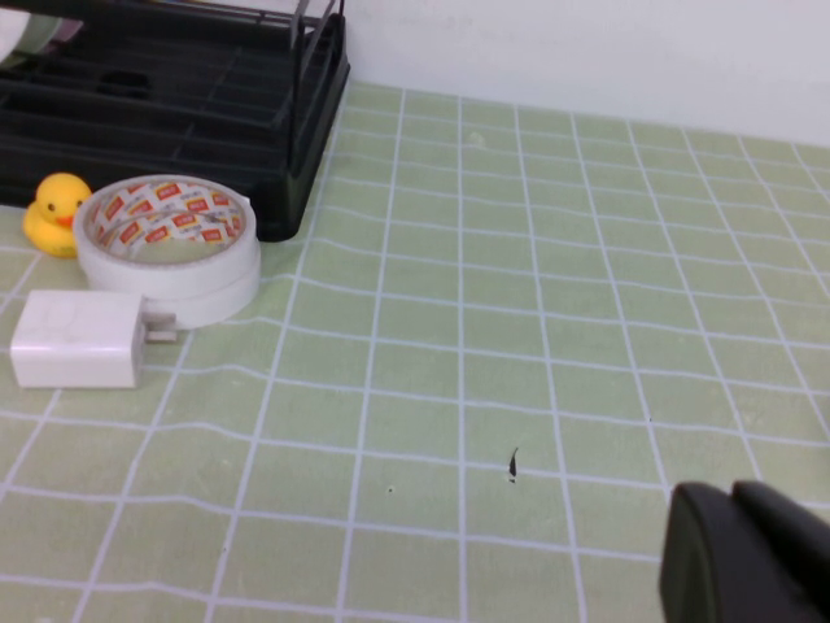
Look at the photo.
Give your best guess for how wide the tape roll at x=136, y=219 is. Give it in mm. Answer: Close to 91 mm.
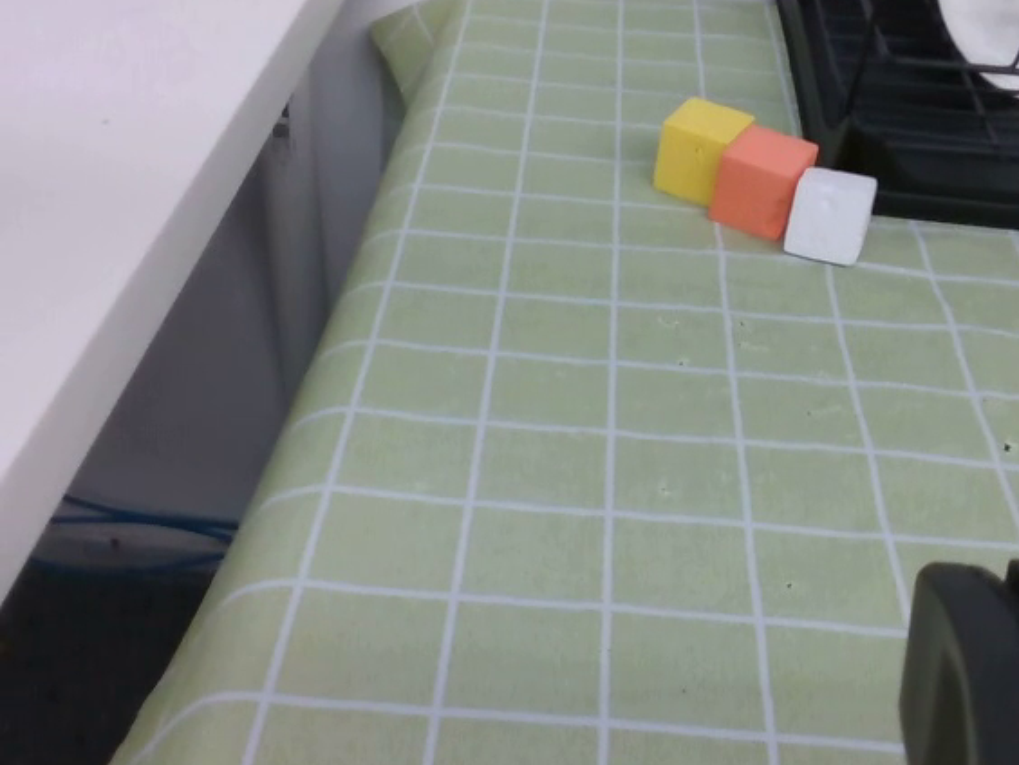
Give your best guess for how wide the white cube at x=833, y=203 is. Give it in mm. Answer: Close to 34 mm.
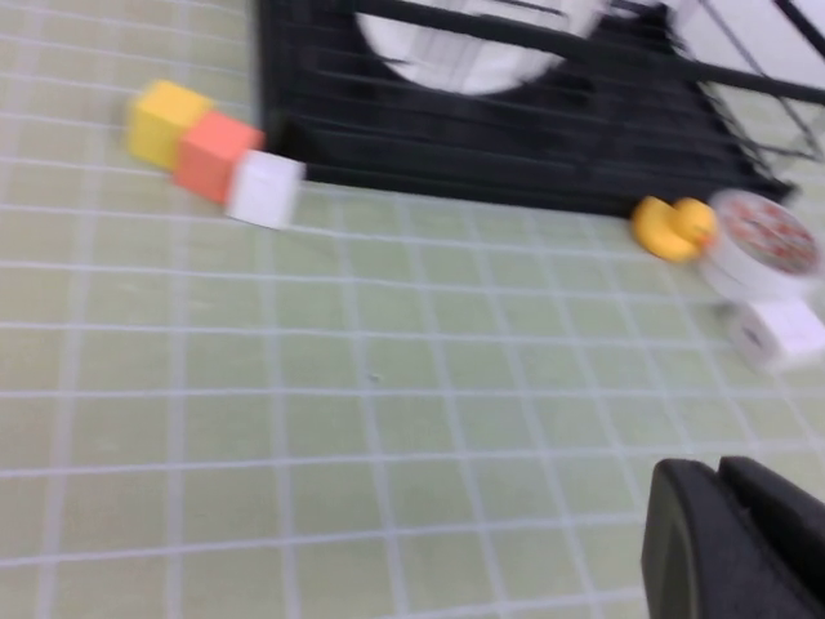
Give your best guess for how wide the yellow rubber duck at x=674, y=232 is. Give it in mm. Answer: Close to 40 mm.
